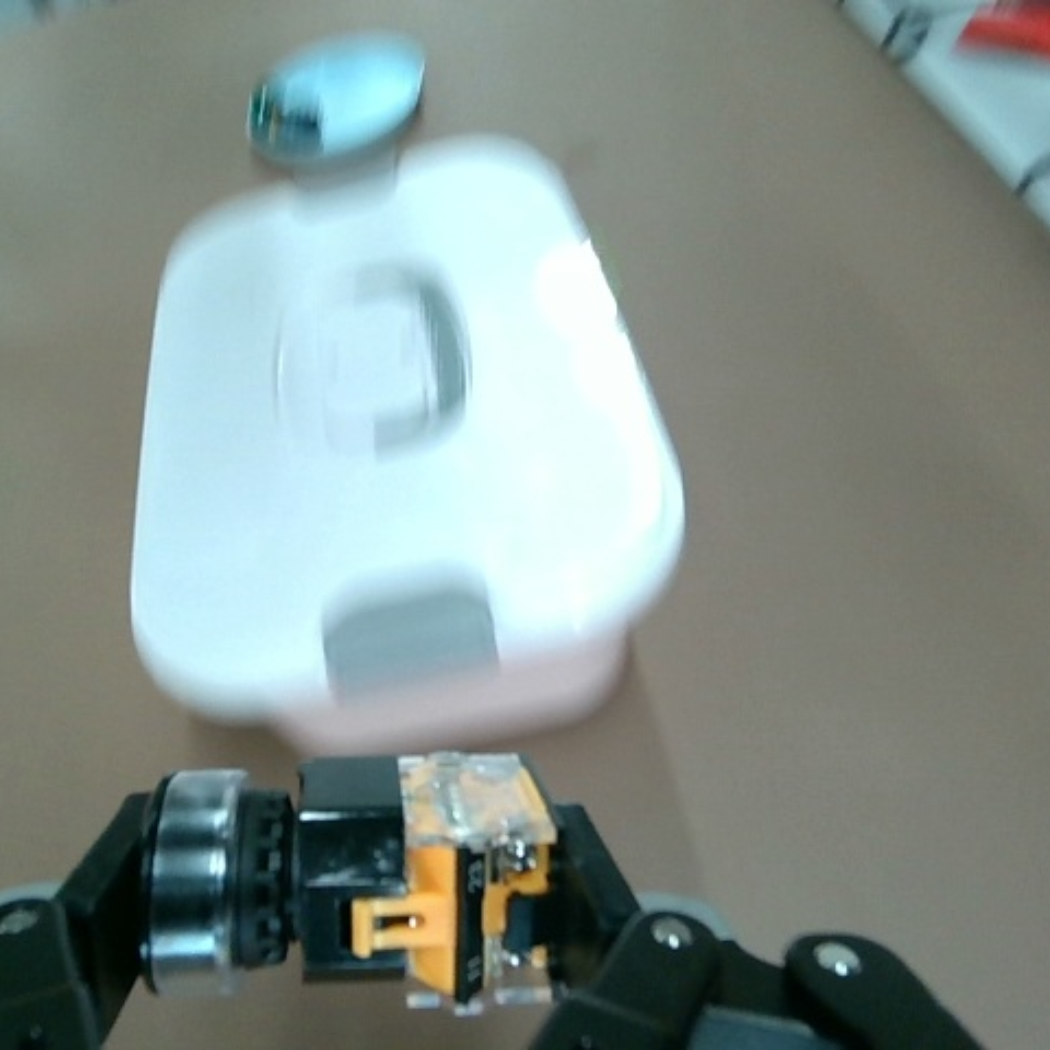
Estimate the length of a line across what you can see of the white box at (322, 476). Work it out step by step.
True size ≈ 24.0 cm
Edges: (135, 523), (651, 394)
Size in the image = √((651 − 135)² + (523 − 394)²) = 532 px
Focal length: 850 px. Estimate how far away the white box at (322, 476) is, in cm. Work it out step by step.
Distance from the camera = focal length × true size / size in the image = 850 × 24.0 / 532 = 38.3 cm
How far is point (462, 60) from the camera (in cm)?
90.2
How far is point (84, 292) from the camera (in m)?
0.784
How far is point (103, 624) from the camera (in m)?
0.555
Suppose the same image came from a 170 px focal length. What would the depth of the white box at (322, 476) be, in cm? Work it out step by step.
Distance from the camera = focal length × true size / size in the image = 170 × 24.0 / 532 = 7.7 cm
